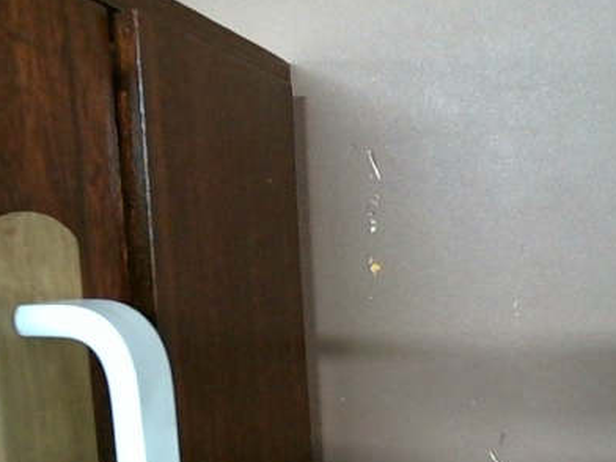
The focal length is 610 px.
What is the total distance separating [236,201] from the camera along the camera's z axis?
0.738 feet

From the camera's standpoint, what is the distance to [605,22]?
231 mm

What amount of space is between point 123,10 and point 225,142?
0.182 ft

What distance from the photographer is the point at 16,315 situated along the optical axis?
5.42 inches

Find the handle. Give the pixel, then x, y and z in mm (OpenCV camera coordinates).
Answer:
(143, 456), at (-35, 48, 129)

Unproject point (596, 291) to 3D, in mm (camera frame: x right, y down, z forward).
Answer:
(114, 24, 232)

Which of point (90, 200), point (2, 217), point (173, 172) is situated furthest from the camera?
point (173, 172)

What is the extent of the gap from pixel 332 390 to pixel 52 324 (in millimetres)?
166

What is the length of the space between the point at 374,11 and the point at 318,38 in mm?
27

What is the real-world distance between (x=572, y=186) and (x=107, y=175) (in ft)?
0.561

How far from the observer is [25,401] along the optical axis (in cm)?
13.8

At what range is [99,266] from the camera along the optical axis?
16.6 cm

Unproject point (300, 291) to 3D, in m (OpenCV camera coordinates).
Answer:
(-0.003, 0.027, 0.272)

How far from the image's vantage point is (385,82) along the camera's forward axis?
0.873ft

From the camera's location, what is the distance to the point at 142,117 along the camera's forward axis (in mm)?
181

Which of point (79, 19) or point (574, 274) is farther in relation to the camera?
point (574, 274)

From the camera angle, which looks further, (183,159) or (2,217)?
(183,159)

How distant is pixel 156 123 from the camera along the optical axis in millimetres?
186
